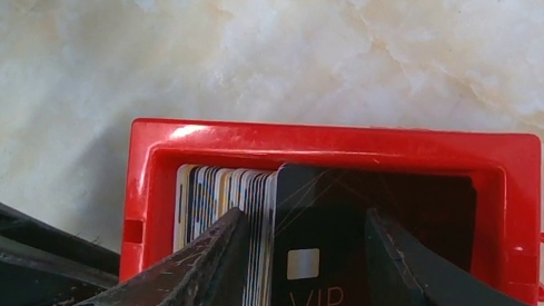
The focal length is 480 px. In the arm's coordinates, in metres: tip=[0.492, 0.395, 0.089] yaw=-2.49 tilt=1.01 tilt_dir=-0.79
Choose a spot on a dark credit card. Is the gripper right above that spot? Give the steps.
Dark credit card: at (319, 292)
Where the gripper would land: (309, 216)
Offset right in the image: about 0.004 m
Offset up in the image: about -0.022 m
Image right, in the arm's axes = (cos(yaw), sin(yaw)) = (cos(-2.49), sin(-2.49)) = (-0.795, -0.606)
Image up, in the arm's axes = (-sin(yaw), cos(yaw)) = (0.606, -0.795)
Move = offset right * image right + offset up * image up = 0.004 * (-0.795, -0.606) + (-0.022) * (0.606, -0.795) = (-0.017, 0.015) m
Goal = tip + move = (0.492, 0.395) + (-0.017, 0.015) = (0.475, 0.410) m
Distance to move = sqrt((-0.017)^2 + 0.015^2) = 0.023 m
Lined up (within 0.02 m)? 0.023 >= 0.02, so no
